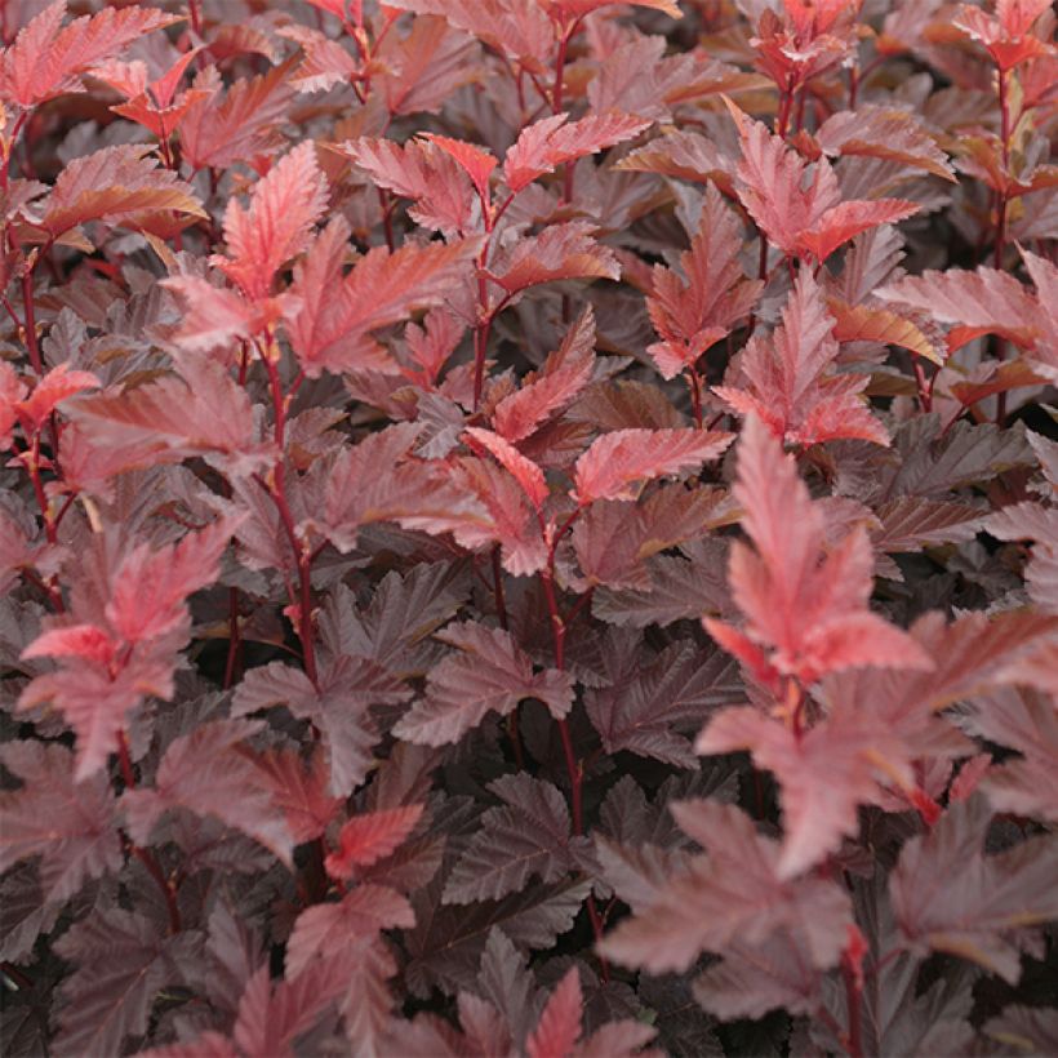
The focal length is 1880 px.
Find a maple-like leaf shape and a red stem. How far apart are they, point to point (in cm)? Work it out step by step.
Maple-like leaf shape: at (801, 581), depth ≈ 51.5 cm
Red stem: at (1003, 217), depth ≈ 72.3 cm
Offset across the image ≈ 17.2 cm
Depth offset = 72.3 - 51.5 = 20.8 cm
Straight-line distance = sqrt(offset across the image^2 + depth offset^2) = sqrt(17.2^2 + 20.8^2) = 27.0 cm
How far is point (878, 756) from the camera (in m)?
0.489
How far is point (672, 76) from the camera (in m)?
0.746
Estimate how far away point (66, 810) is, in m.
0.559
